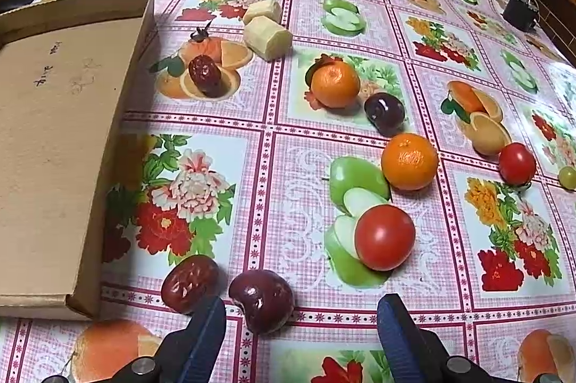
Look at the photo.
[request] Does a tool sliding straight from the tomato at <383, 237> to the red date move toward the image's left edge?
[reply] Yes.
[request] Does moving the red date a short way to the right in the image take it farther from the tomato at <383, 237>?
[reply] No.
